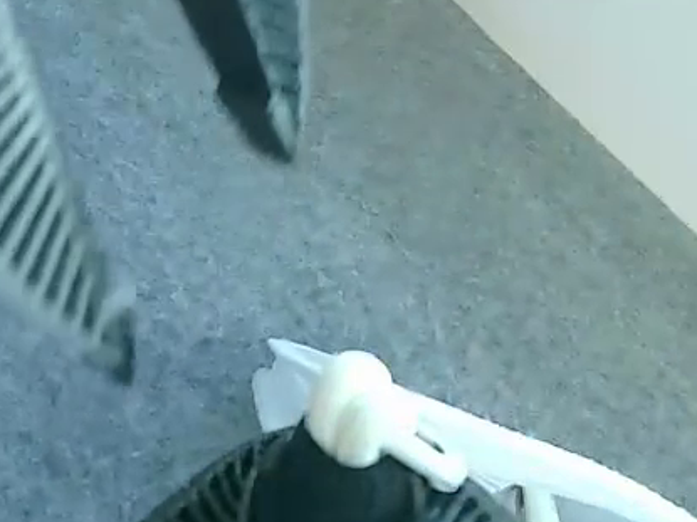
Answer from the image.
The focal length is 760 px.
Operator: I'm trying to figure out if the point at 298,506 or the point at 634,193 is closer to the camera. Which? Return JSON.
Robot: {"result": "point at 298,506"}
Operator: I'm trying to figure out if the point at 518,370 or the point at 220,425 is closer to the camera. Which? Return JSON.
Robot: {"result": "point at 220,425"}
Operator: I'm trying to figure out if the point at 657,329 or the point at 51,499 is closer to the camera. Which? Return JSON.
Robot: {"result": "point at 51,499"}
Operator: Could you work out the distance between the point at 634,193 and the point at 298,506, in cm? Return JSON.
Robot: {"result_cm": 48.3}
Operator: Is the gap between the camera and the point at 461,214 smaller than 60 centimetres? Return JSON.
Robot: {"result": true}
Operator: How far is it from the point at 518,370 over to the point at 220,425, in cm? Return JSON.
Robot: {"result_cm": 16.1}
